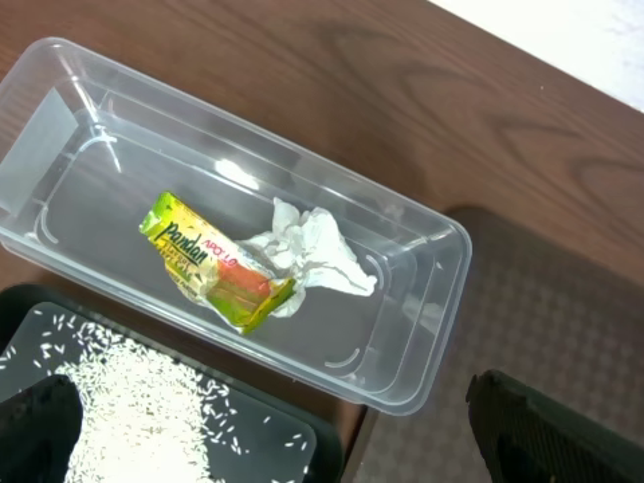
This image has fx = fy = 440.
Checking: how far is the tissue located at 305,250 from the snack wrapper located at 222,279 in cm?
~6.8 cm.

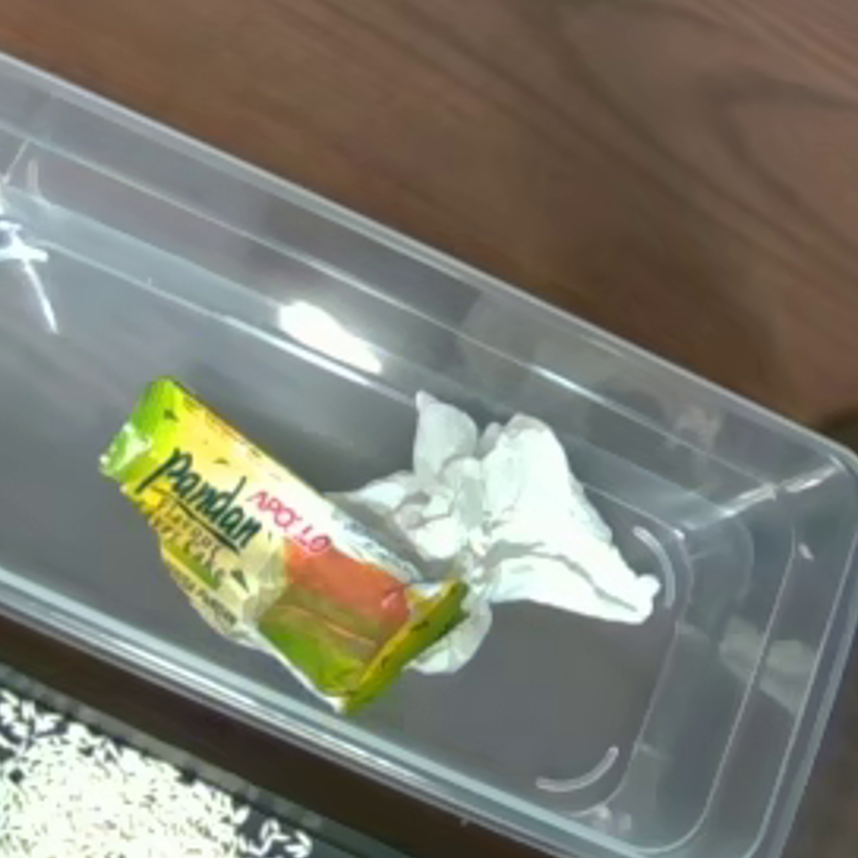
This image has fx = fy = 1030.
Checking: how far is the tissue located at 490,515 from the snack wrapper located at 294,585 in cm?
~6.8 cm.

